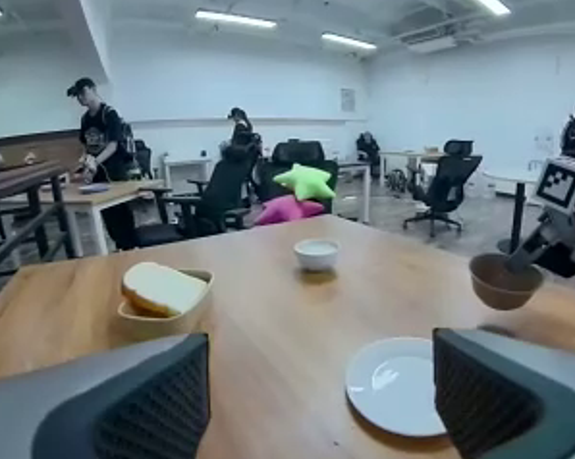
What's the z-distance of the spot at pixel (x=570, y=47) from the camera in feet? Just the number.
9.2
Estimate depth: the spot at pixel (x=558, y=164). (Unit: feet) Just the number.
1.0
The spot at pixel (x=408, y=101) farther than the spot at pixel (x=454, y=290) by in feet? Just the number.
17.3
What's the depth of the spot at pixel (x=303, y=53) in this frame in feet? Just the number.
19.3
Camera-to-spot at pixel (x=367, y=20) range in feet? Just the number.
16.0
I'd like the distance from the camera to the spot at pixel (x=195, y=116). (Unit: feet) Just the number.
17.6
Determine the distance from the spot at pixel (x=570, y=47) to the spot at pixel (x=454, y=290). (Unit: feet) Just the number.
18.5
